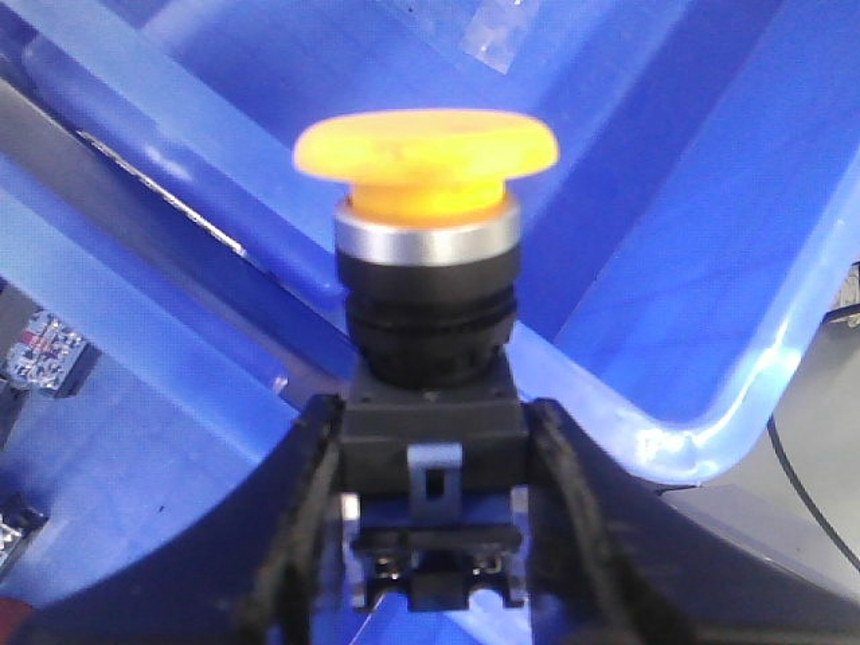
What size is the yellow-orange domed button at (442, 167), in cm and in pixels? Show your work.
Real size ≈ 3.7 cm
Edge pixels: (297, 167), (547, 167)
Size in pixels = 547 - 297 = 250 px
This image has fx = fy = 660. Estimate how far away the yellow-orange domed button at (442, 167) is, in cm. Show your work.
Distance from the camera = focal length * real size / size in pixels = 660 * 3.7 / 250 = 9.8 cm
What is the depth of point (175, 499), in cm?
29.3
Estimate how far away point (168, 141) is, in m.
0.177
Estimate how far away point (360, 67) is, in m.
0.348
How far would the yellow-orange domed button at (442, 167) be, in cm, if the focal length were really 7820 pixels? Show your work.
Distance from the camera = focal length * real size / size in pixels = 7820 * 3.7 / 250 = 115.7 cm
